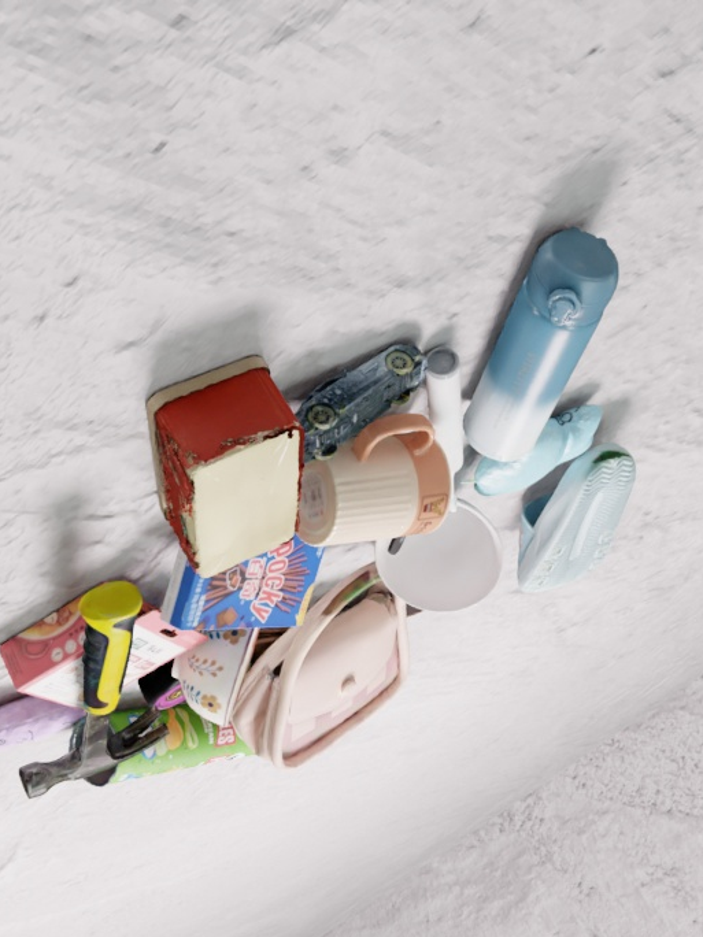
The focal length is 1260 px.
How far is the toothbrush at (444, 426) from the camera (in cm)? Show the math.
Opposite edges: (442, 346), (452, 506)
Real span across the view ≈ 13.0 cm
Apparent span = √((452 − 442)² + (506 − 346)²) = 160 px
Depth = focal length × real span ÷ apparent span = 1260 × 13.0 ÷ 160 = 102.4 cm
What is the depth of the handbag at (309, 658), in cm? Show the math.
Opposite edges: (248, 745), (403, 603)
Real span across the view ≈ 20.7 cm
Apparent span = √((403 − 248)² + (745 − 603)²) = 210 px
Depth = focal length × real span ÷ apparent span = 1260 × 20.7 ÷ 210 = 124.2 cm
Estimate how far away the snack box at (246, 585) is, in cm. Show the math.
Opposite edges: (167, 588), (316, 579)
Real span across the view ≈ 12.1 cm
Apparent span = √((316 − 167)² + (588 − 579)²) = 149 px
Depth = focal length × real span ÷ apparent span = 1260 × 12.1 ÷ 149 = 102.3 cm
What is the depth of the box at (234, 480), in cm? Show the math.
Opposite edges: (196, 375), (262, 554)
Real span across the view ≈ 13.0 cm
Apparent span = √((262 − 196)² + (554 − 375)²) = 191 px
Depth = focal length × real span ÷ apparent span = 1260 × 13.0 ÷ 191 = 85.8 cm
